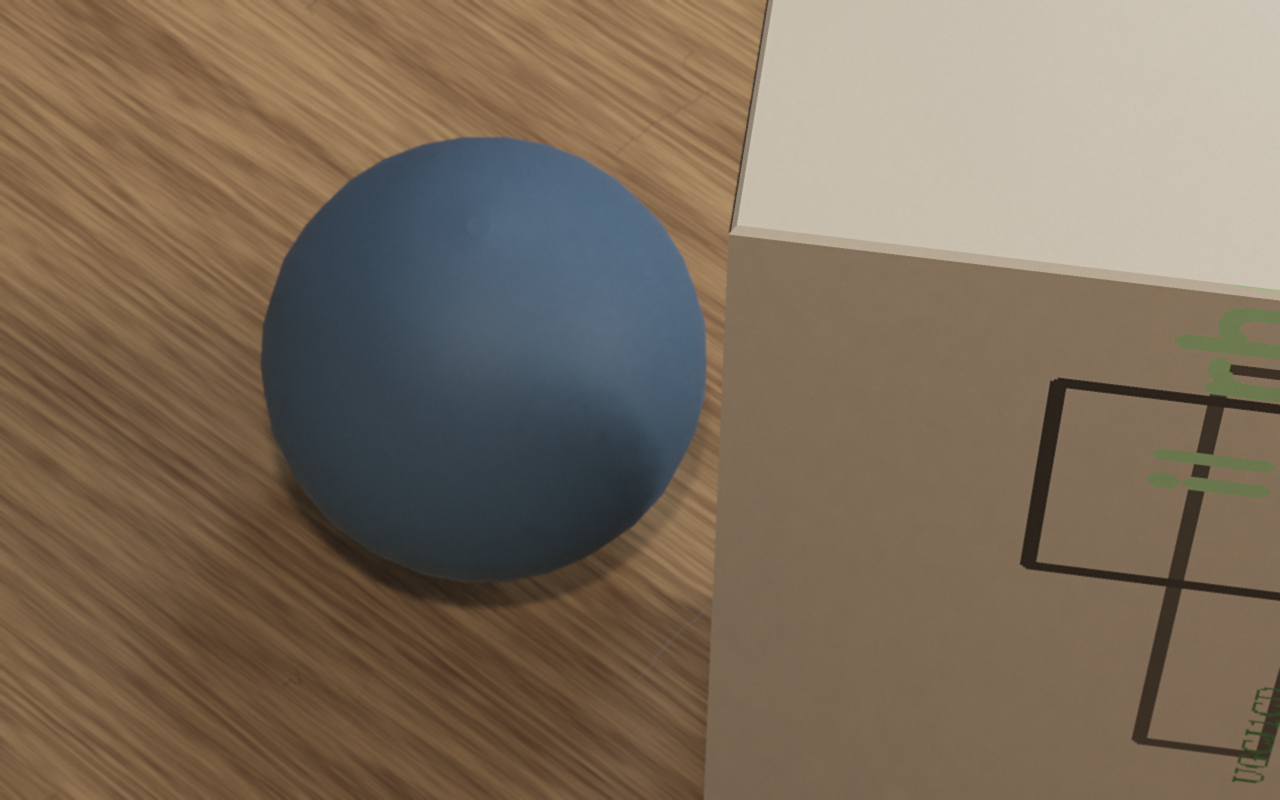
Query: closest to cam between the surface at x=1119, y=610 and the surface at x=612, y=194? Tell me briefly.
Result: That's the surface at x=1119, y=610.
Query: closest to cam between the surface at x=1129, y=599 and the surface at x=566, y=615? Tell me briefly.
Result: That's the surface at x=1129, y=599.
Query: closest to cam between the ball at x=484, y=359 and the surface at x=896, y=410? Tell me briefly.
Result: That's the surface at x=896, y=410.
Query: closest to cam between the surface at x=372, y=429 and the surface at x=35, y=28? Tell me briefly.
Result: That's the surface at x=372, y=429.
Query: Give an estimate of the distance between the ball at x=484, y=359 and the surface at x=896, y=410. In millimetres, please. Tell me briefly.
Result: About 114 mm, straight-line.
